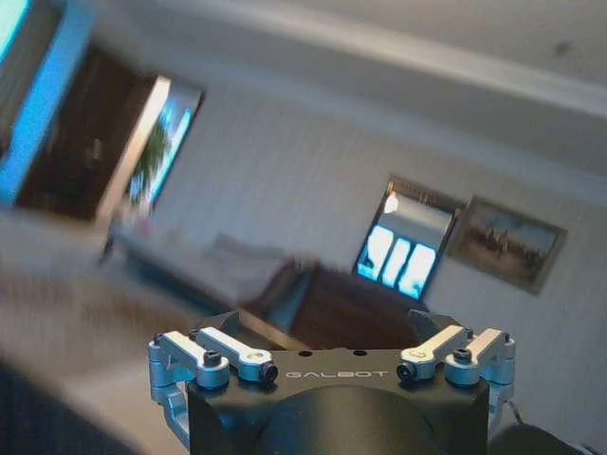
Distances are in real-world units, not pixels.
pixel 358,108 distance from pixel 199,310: 247.2 cm
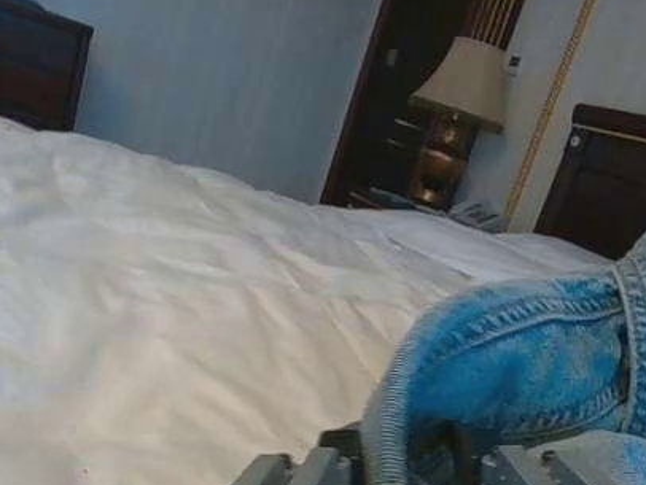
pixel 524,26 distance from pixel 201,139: 177.8 cm
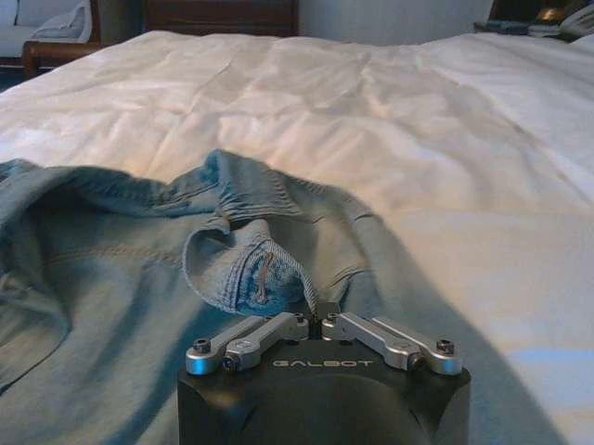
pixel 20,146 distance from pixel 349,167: 49.2 cm
